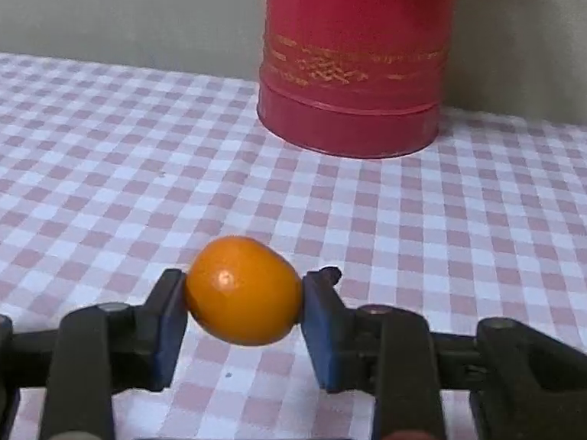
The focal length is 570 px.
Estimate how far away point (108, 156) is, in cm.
40.3
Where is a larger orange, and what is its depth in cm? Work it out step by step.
Pixel: (243, 294)
Edge pixels: (193, 264), (295, 322)
Size in the image = √((295 − 193)² + (322 − 264)²) = 117 px
Real size ≈ 2.8 cm
Distance = focal length × real size ÷ size in the image = 570 × 2.8 ÷ 117 = 13.6 cm
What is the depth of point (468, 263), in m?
0.306
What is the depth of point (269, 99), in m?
0.439
